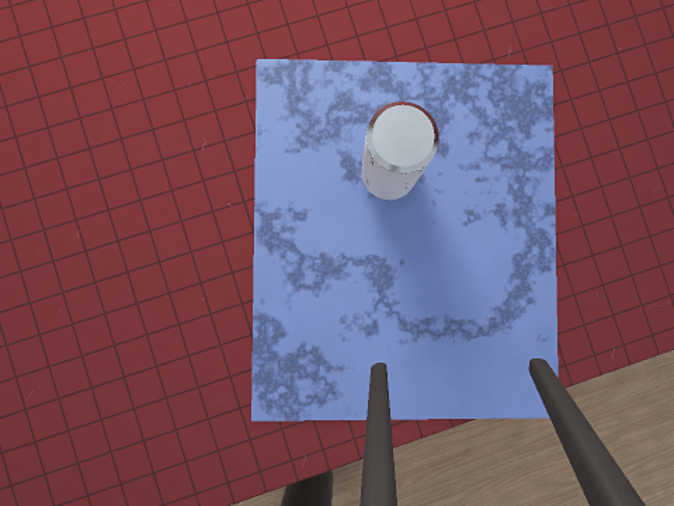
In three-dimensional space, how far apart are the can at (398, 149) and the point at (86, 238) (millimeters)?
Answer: approximately 315 millimeters
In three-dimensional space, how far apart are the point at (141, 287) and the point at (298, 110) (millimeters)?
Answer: approximately 223 millimeters
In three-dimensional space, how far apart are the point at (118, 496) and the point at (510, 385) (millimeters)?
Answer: approximately 376 millimeters
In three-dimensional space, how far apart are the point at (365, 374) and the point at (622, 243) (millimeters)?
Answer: approximately 281 millimeters
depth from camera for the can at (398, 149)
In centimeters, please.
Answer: approximately 39.4 centimeters
